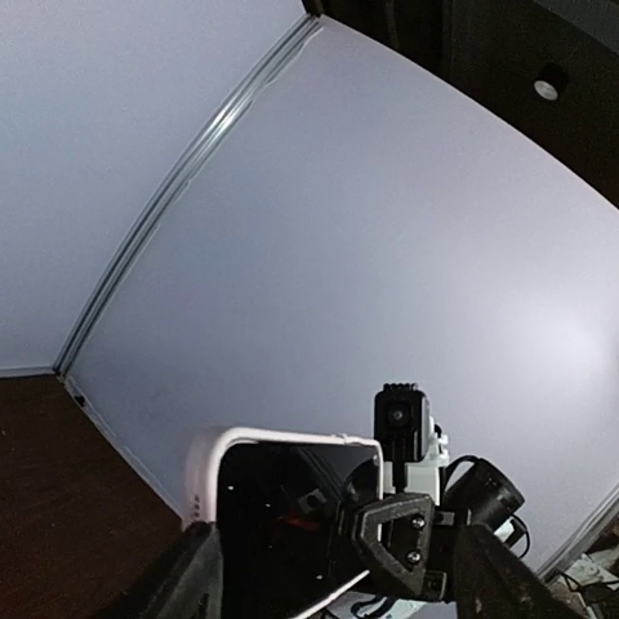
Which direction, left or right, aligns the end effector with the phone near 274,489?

Left, no doubt.

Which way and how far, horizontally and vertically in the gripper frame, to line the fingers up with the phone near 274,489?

You'd move 0.9 in left and 0.9 in down.

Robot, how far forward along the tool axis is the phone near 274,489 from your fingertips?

Close to 1.6 in.

